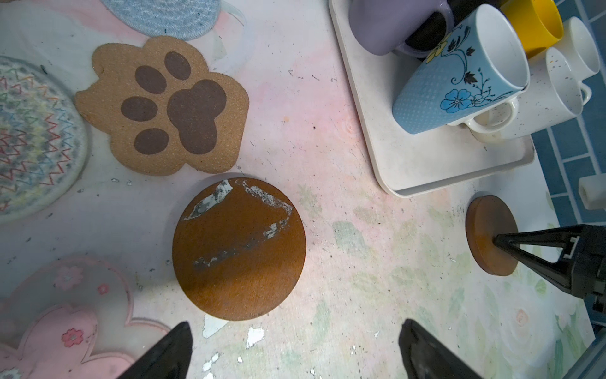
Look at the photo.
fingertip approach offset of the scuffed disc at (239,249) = 8.2 cm.
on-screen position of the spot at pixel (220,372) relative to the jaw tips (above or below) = Below.
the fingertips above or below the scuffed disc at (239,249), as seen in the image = Below.
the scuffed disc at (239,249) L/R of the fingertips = Left.
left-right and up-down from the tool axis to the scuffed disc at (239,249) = Left by 4.5 cm, down by 2.2 cm.
